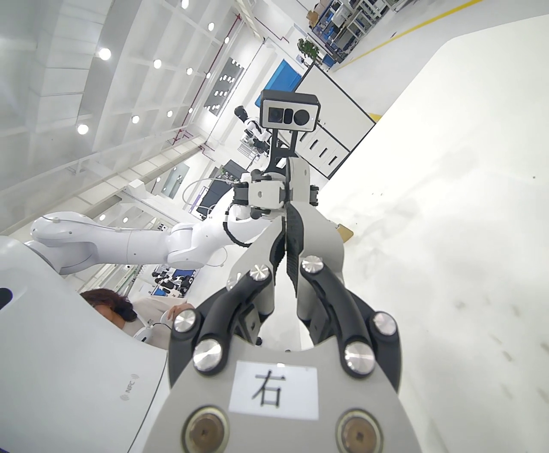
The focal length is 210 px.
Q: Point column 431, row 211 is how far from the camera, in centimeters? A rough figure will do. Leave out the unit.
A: 25
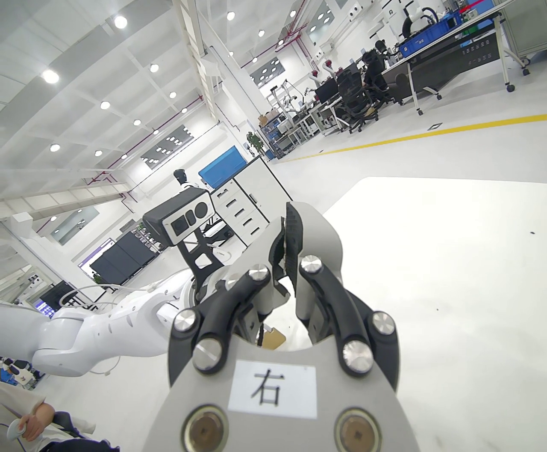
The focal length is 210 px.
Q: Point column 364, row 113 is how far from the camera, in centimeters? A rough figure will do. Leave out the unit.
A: 404
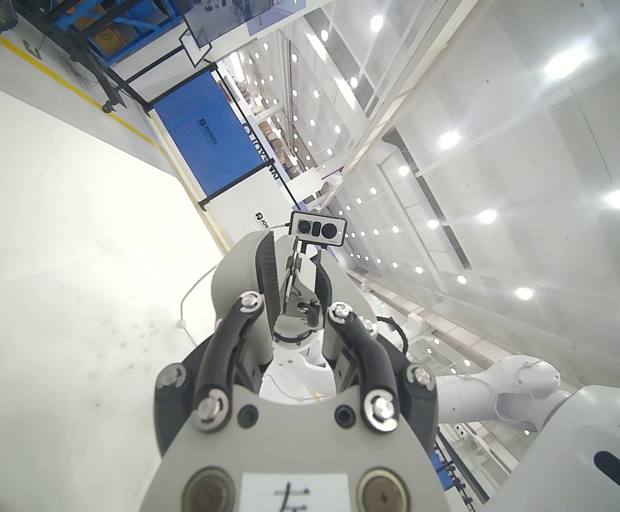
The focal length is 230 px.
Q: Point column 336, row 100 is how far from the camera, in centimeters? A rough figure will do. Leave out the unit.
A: 529
